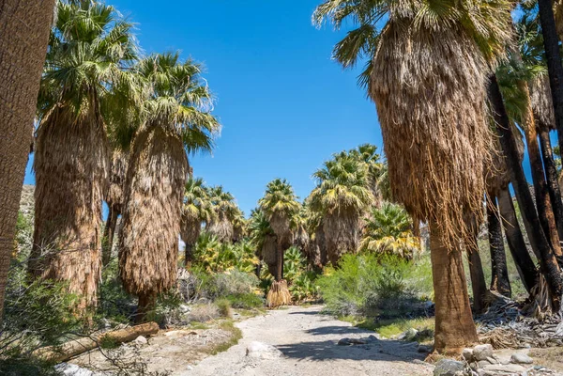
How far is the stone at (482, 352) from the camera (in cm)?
632.0
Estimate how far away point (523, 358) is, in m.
6.188
